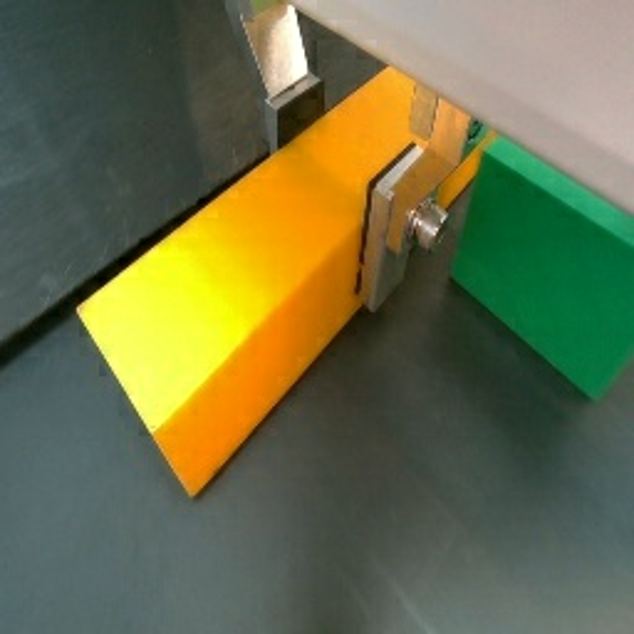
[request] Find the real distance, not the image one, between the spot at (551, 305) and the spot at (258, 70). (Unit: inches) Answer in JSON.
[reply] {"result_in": 4.5}
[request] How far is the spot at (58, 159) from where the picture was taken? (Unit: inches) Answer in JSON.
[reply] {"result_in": 5.8}
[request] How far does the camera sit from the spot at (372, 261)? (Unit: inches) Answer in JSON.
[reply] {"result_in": 5.2}
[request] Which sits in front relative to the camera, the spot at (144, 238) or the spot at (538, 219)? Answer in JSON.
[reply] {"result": "spot at (538, 219)"}
